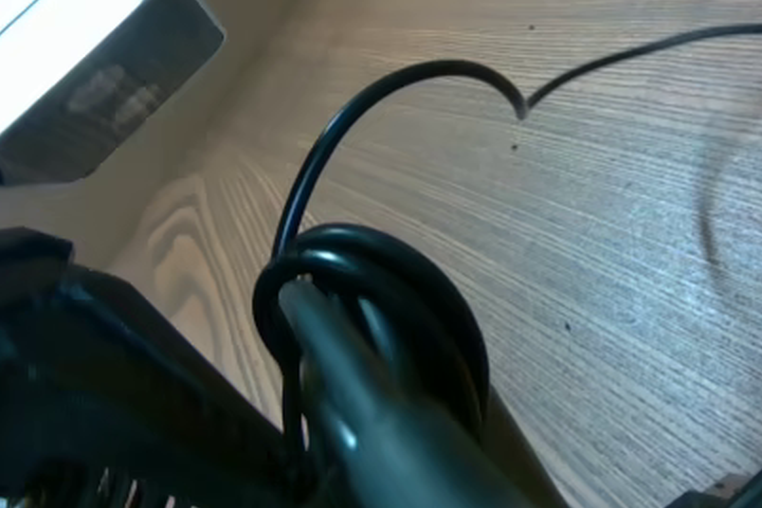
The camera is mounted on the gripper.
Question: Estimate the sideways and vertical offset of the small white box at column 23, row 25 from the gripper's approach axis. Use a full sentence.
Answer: The alignment correction needed for the small white box at column 23, row 25 in the gripper's own frame is 6.1cm to the left and 5.5cm up.

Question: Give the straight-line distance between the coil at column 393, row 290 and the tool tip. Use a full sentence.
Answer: The coil at column 393, row 290 is located 2.0cm from the end effector's fingertips.

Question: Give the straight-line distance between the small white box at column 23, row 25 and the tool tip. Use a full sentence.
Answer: The small white box at column 23, row 25 is located 8.4cm from the end effector's fingertips.

